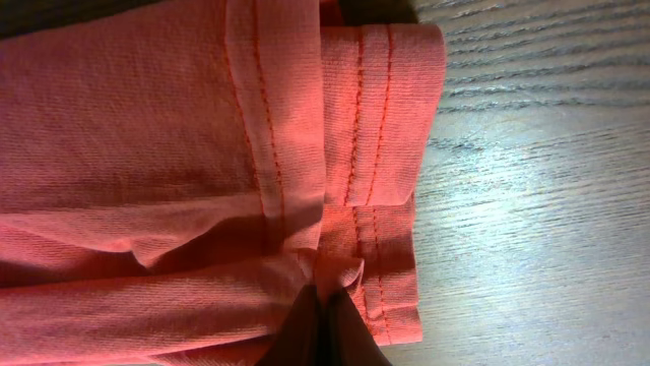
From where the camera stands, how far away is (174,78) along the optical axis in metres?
0.077

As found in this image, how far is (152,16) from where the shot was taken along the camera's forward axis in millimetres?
74

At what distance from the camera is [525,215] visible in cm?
12.0

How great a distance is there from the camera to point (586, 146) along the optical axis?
104mm

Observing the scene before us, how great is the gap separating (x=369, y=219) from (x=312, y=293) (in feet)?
0.119

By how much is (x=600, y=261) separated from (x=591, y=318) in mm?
41

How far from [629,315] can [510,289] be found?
0.064m

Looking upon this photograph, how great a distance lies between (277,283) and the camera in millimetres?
110

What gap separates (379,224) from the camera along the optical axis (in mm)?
112

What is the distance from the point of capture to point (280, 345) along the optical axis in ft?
0.200

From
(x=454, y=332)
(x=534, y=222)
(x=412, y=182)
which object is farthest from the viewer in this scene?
(x=454, y=332)

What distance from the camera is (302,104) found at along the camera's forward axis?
8.0 centimetres

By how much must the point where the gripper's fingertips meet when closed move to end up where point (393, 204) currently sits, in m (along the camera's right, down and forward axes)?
(0.023, -0.028, 0.009)

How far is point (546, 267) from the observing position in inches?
5.31

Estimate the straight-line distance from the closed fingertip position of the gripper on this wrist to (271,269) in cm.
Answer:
2.2

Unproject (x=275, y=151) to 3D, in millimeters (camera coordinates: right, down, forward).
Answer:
(-12, -8, 87)

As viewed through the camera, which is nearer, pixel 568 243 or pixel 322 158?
pixel 322 158

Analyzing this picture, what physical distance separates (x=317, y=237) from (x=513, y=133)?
0.227 feet

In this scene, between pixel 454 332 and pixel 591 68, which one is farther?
pixel 454 332

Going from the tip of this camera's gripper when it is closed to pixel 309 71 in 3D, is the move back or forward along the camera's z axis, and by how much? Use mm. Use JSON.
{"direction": "back", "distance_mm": 19}

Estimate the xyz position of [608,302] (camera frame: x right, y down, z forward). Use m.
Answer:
(0.129, 0.054, 0.147)

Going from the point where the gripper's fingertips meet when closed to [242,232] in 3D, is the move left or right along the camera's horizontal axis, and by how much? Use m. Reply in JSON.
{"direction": "left", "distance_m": 0.026}

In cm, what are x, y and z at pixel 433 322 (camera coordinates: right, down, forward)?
(5.3, 6.7, 15.6)

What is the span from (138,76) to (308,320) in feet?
0.220

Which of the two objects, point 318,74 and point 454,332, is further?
point 454,332

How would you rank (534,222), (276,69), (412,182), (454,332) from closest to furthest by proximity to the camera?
1. (276,69)
2. (412,182)
3. (534,222)
4. (454,332)

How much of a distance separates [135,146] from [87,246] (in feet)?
0.146
